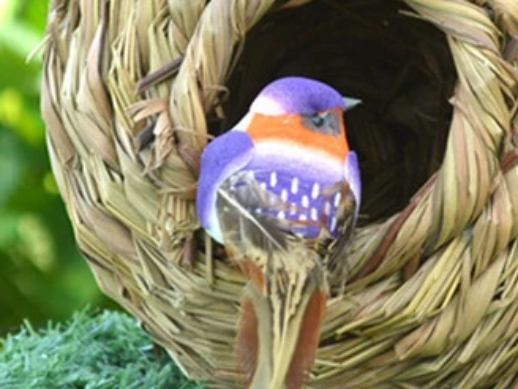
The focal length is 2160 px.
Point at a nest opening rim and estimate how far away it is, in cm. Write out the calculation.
Location: (364, 71)
Opposite edges: (269, 11), (442, 151)
Size in the image = sqrt((442 - 269)**2 + (151 - 11)**2) = 223 px
True size ~ 6.9 cm
Depth = focal length * true size / size in the image = 2160 * 6.9 / 223 = 66.8 cm
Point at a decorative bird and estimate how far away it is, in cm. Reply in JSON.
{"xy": [283, 230], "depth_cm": 52.9}
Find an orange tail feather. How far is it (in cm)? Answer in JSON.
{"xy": [280, 337], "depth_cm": 53.8}
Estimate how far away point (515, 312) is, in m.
0.559
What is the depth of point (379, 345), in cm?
54.9
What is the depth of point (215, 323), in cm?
55.7
